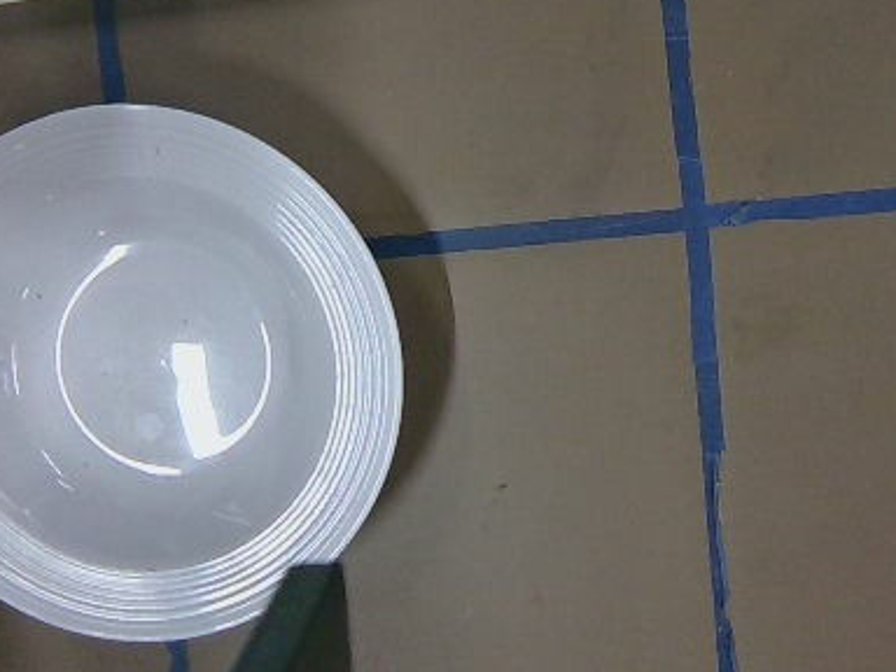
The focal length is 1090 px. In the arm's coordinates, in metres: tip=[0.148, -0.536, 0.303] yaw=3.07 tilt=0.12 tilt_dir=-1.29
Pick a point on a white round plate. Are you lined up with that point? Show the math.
White round plate: pixel (136, 381)
Spot straight below the gripper: (650, 321)
Gap right in the picture ≈ -0.227 m
Gap up in the picture ≈ -0.023 m
Picture right, in the arm's axes = (cos(yaw), sin(yaw)) = (cos(3.07), sin(3.07)) = (-0.997, 0.072)
Picture up, in the arm's axes = (-sin(yaw), cos(yaw)) = (-0.072, -0.997)
Move = gap right · picture right + gap up · picture up = -0.227 · (-0.997, 0.072) + (-0.023) · (-0.072, -0.997) = (0.228, 0.007) m
Goal = tip + move = (0.148, -0.536) + (0.228, 0.007) = (0.376, -0.529) m
Distance to move = √(0.228² + 0.007²) = 0.228 m
Lined up (within 0.02 m)? 0.228 ≥ 0.02, so no
